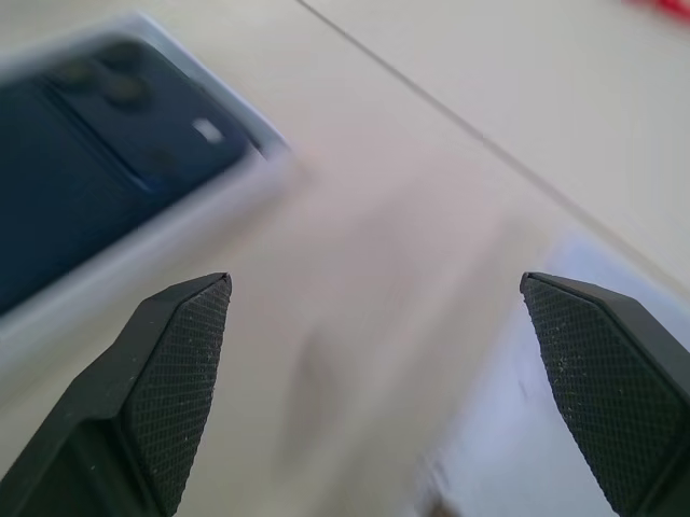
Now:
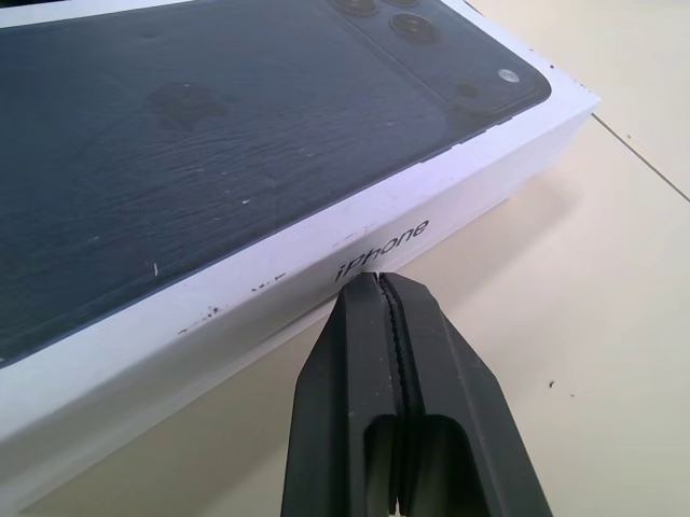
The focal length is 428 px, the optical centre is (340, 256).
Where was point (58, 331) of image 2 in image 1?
out of view
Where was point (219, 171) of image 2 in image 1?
out of view
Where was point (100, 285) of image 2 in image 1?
out of view
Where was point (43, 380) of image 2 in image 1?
out of view
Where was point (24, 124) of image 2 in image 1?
out of view
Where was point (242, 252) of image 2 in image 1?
out of view
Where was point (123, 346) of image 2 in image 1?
out of view
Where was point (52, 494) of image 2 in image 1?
out of view
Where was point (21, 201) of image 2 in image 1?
out of view
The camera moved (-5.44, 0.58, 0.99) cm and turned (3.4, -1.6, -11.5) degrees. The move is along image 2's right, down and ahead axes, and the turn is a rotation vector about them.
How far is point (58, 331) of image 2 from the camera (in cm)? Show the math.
In image 1: out of view, so can't triangulate
Depth ~ 6.5 cm
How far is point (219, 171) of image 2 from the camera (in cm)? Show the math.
In image 1: out of view, so can't triangulate
Depth ~ 8.7 cm
